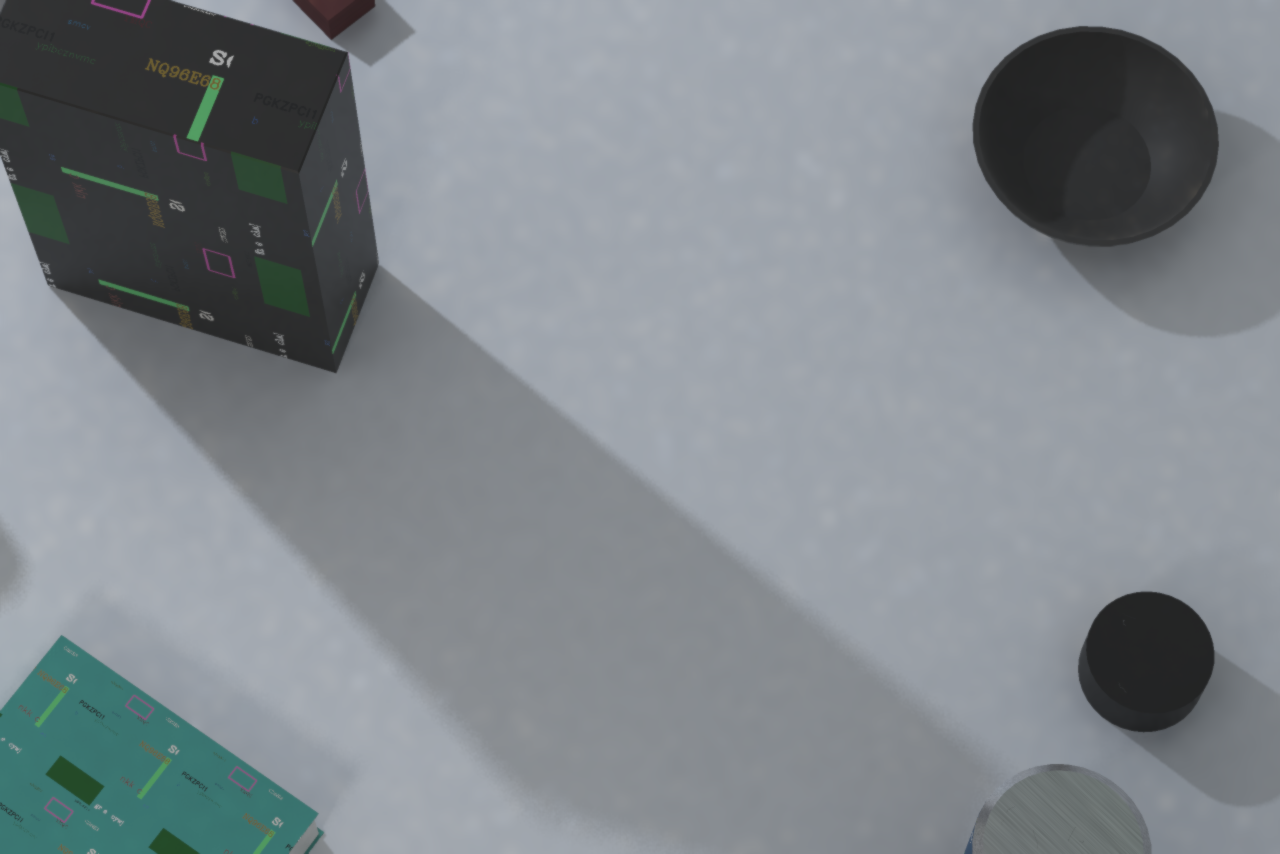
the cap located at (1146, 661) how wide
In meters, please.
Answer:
0.06 m wide.
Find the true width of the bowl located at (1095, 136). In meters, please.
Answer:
roughly 0.12 m
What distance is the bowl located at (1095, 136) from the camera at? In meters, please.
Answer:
1.63 m or so.
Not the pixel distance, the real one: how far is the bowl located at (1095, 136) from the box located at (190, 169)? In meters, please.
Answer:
It's about 0.46 m.
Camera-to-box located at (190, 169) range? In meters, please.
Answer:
Roughly 1.42 m.
